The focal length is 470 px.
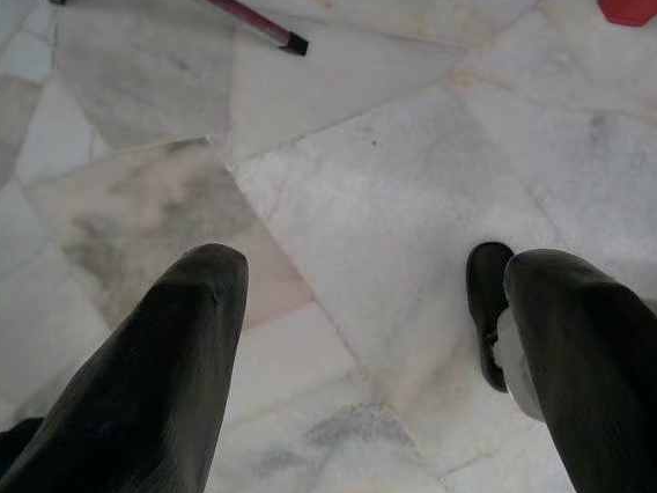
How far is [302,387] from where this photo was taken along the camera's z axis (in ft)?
2.234

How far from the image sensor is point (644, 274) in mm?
592

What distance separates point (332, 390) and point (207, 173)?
36.3 centimetres

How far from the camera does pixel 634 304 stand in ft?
0.226

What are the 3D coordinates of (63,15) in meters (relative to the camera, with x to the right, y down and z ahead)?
(-0.422, -0.367, 0.757)

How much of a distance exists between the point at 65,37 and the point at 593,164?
812mm

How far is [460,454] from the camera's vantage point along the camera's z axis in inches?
24.96

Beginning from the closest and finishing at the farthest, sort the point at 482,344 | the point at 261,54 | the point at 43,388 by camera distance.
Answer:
the point at 482,344 < the point at 261,54 < the point at 43,388

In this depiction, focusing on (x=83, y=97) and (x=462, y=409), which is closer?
(x=462, y=409)

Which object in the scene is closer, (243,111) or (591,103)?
(591,103)

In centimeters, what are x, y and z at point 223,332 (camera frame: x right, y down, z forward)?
(-1.8, 1.5, 8.1)

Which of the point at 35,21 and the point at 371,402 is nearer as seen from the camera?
the point at 371,402

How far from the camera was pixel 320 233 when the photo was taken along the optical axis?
26.34 inches

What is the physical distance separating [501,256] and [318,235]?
24.8 centimetres

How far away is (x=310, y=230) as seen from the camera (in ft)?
2.205

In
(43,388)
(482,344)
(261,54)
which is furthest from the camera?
(43,388)

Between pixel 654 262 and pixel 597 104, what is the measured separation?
8.51 inches

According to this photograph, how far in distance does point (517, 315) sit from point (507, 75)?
602mm

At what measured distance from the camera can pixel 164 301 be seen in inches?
2.86

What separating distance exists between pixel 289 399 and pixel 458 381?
0.239 metres

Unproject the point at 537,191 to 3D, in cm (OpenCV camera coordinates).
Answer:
(27.6, -7.2, 61.2)

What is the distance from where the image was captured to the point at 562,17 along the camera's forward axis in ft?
1.961

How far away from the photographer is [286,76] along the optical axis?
26.47 inches
